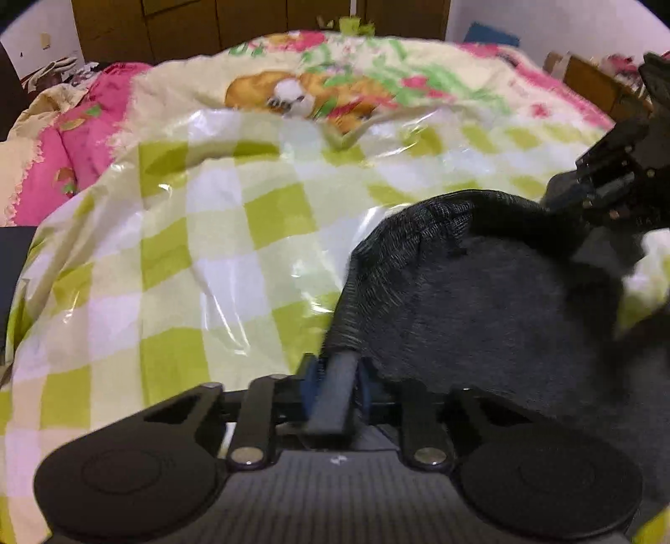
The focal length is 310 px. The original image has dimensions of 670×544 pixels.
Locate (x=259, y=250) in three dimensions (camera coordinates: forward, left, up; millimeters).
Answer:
(246, 64, 31)

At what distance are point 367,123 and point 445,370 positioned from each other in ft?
1.086

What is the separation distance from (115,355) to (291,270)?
0.156m

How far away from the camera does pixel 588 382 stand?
6.64 inches

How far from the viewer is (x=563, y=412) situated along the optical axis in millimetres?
160

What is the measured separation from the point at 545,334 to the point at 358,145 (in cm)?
30.5

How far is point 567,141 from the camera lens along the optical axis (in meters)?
0.403

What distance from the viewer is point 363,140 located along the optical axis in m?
0.369

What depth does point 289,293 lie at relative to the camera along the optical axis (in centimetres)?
22.6

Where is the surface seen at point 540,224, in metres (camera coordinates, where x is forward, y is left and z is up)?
(0.228, -0.180, 0.057)

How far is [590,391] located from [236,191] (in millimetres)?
350

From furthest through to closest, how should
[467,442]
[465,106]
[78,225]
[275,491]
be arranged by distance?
[465,106], [78,225], [467,442], [275,491]

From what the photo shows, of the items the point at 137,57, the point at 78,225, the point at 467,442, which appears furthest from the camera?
the point at 137,57

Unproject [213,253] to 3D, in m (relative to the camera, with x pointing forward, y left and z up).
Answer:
(0.244, 0.103, 0.029)

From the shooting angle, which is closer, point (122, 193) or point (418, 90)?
point (122, 193)

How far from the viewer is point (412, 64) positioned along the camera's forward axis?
1.965ft

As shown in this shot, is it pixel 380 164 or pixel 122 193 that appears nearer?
pixel 122 193

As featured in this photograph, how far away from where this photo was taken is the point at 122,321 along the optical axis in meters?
0.204

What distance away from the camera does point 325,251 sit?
0.804 ft

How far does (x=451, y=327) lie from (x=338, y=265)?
9.7cm

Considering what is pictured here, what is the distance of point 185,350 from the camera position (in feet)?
0.633

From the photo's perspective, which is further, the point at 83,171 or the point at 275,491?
the point at 83,171

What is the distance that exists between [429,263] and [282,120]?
0.849 ft
